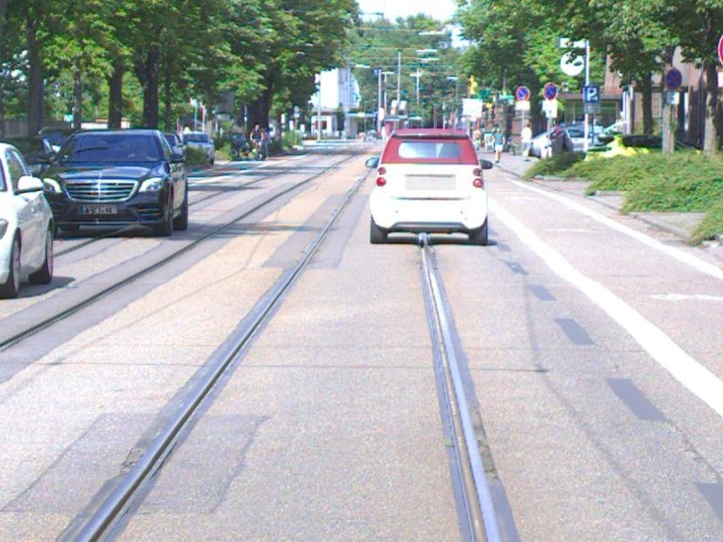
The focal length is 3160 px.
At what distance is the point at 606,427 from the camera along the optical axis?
1619 cm

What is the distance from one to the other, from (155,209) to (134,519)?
3230 cm

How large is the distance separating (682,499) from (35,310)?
13.3 m

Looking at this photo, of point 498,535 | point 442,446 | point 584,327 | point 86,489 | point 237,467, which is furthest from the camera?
point 584,327

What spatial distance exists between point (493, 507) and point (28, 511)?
1.92 metres

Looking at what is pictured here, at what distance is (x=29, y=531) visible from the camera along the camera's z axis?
38.6ft

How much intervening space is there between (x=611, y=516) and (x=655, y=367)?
26.1 feet

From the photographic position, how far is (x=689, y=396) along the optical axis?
1828 centimetres

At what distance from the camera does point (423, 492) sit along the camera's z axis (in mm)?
13089

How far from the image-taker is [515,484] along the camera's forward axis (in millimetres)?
13472

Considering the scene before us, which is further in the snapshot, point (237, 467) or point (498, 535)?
point (237, 467)

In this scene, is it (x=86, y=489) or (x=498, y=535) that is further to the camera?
(x=86, y=489)

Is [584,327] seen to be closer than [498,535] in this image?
No

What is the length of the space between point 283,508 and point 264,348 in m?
9.11

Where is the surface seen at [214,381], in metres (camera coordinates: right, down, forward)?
(-0.87, 0.65, 18.83)

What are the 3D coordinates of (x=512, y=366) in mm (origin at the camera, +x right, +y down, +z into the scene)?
(954, 601, 20106)

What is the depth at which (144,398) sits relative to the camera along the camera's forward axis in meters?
17.5

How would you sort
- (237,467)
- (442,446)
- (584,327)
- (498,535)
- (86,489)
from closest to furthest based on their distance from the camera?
(498,535)
(86,489)
(237,467)
(442,446)
(584,327)

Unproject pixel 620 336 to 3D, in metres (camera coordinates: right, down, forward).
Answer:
(1.91, 0.48, 23.27)

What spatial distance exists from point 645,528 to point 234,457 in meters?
2.98

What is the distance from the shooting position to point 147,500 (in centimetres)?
1290

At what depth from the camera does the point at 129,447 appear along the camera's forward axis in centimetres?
1489

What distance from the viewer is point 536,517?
40.7ft
